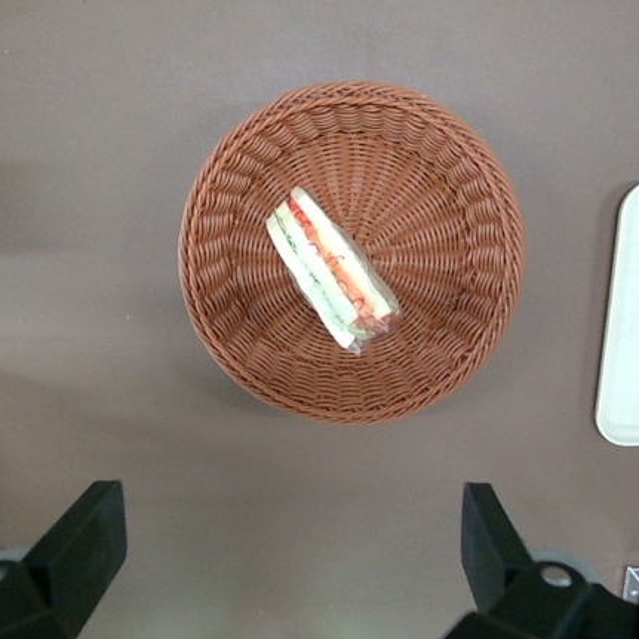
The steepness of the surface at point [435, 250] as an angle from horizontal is 3 degrees.
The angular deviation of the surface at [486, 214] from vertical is 25 degrees.
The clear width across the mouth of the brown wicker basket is 27.3 centimeters.
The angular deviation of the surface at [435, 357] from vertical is 34 degrees.
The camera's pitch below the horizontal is 76 degrees.
